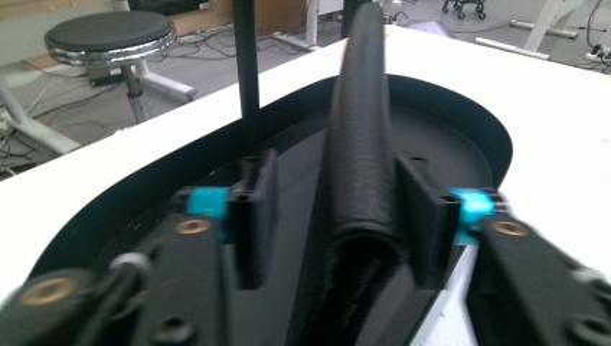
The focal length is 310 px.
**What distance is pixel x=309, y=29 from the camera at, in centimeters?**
205.2 centimeters

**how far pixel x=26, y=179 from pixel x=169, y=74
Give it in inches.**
70.3 inches

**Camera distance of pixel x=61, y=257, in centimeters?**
13.7 centimeters

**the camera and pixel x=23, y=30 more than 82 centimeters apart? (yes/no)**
Yes

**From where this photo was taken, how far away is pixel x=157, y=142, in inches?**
10.8 inches

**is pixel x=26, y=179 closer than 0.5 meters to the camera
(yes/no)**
Yes

